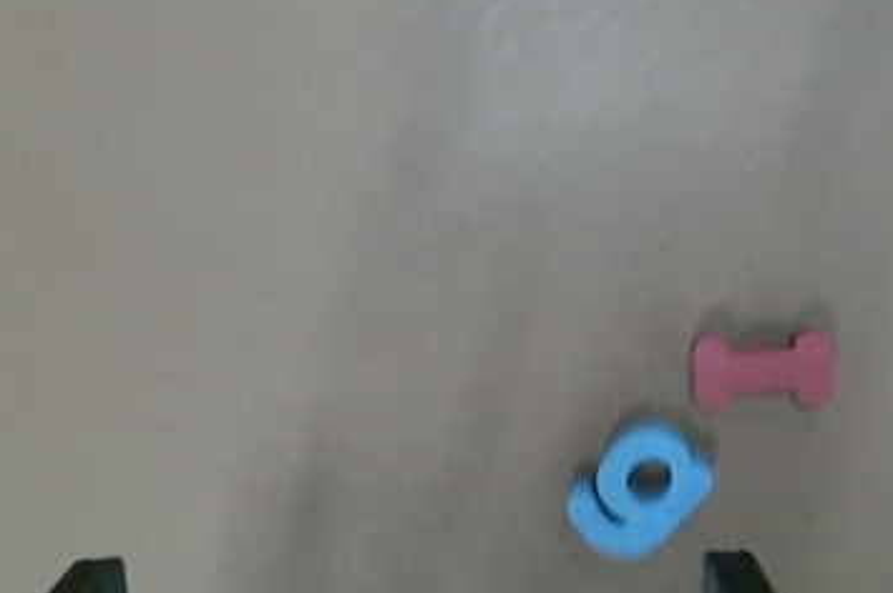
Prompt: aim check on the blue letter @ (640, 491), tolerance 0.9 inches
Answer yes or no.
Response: no

